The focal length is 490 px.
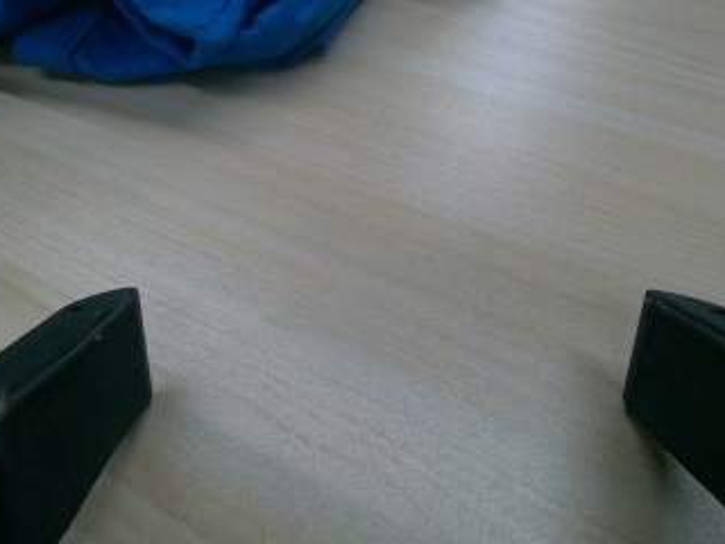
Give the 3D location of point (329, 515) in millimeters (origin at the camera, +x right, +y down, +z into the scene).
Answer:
(-6, 42, 84)

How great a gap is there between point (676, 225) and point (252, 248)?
10.4 centimetres

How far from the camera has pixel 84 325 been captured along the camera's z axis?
64 mm

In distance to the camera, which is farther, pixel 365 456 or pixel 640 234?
pixel 640 234

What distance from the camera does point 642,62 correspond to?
16.6 centimetres

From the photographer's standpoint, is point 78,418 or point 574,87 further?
point 574,87

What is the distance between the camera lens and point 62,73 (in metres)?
0.152

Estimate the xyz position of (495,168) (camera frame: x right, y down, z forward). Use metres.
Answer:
(0.035, -0.028, 0.134)

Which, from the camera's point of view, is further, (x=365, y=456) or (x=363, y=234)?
(x=363, y=234)

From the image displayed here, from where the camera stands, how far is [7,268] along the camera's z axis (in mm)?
110

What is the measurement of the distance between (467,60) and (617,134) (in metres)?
0.053

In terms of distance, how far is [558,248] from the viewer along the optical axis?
0.120 m

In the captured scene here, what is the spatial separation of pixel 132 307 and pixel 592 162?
0.122 metres

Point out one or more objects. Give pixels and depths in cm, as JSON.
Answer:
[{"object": "cloth", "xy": [143, 28], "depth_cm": 13.8}]

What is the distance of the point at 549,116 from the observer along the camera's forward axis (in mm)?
148

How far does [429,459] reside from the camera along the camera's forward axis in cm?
9.1

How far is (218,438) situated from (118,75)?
11.4cm

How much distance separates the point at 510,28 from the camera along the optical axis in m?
0.176
